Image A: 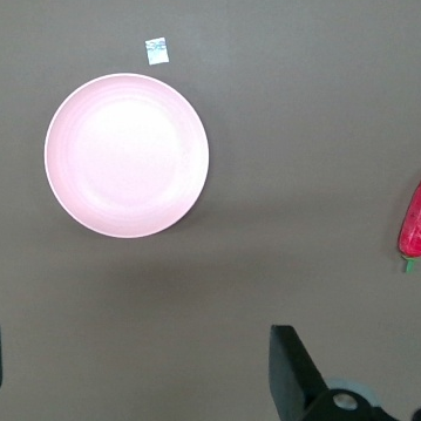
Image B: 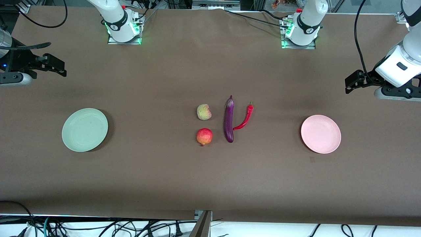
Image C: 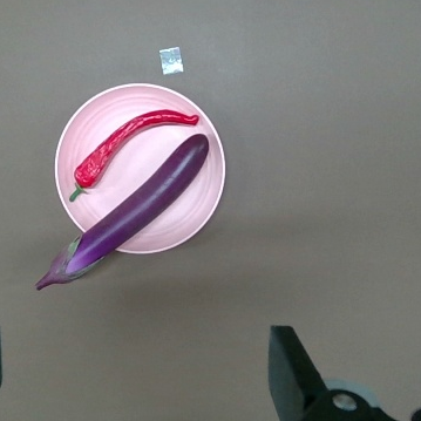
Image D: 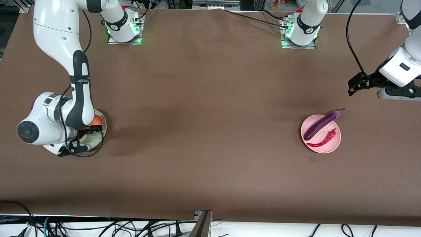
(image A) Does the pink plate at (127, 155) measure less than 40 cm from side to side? Yes.
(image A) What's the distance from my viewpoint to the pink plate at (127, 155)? That's 56 cm.
